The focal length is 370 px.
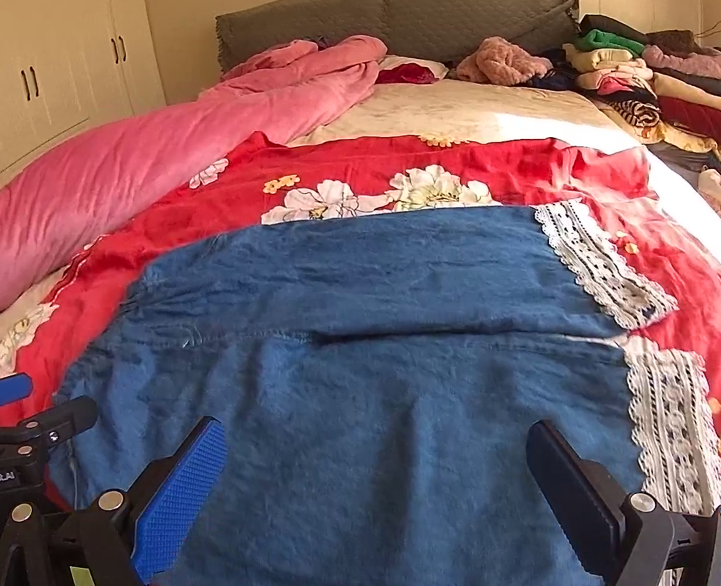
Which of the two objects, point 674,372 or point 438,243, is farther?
point 438,243

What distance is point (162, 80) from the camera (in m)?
2.337

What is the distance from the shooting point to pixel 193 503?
0.079 metres

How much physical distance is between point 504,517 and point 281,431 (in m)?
0.138

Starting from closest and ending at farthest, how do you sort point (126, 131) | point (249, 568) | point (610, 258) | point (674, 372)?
point (249, 568), point (674, 372), point (610, 258), point (126, 131)

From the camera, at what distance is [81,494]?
0.167 meters

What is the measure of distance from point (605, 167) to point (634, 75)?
1.306 m

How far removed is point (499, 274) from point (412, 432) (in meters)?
0.179

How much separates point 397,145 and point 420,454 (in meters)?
0.508

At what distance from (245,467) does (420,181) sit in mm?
397

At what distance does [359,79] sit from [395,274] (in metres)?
1.277

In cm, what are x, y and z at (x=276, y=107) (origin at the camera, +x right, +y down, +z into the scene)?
(-19.9, -44.1, 78.0)

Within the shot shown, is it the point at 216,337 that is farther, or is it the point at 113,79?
the point at 113,79

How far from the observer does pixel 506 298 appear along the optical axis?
0.277m

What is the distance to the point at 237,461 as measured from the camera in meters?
0.198

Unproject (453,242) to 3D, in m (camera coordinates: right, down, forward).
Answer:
(0.090, -0.050, 0.348)

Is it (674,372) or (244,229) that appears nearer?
(674,372)

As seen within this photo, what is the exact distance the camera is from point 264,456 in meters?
0.199

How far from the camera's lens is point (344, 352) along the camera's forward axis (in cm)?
24.6

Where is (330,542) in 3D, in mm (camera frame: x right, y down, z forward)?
(-17, 128, 158)

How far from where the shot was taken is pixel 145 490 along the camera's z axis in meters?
0.066

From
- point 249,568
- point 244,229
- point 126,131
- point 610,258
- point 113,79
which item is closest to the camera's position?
point 249,568

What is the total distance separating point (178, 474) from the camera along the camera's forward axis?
0.246 feet
